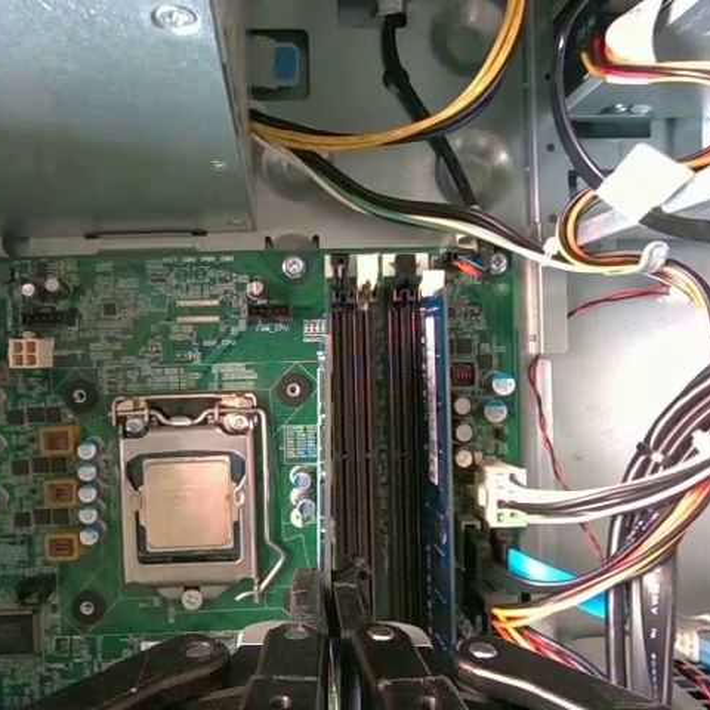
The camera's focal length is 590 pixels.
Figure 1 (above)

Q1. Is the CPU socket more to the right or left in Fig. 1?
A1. Left.

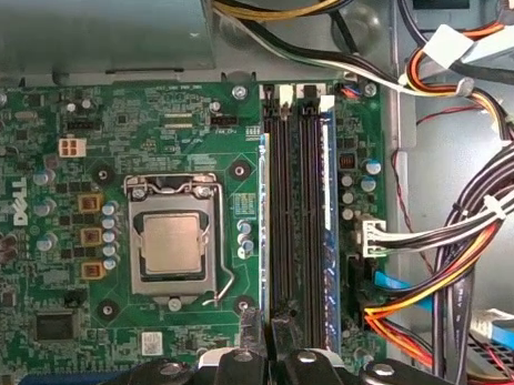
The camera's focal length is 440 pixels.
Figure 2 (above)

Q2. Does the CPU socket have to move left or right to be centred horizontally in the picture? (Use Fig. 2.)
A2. Right.

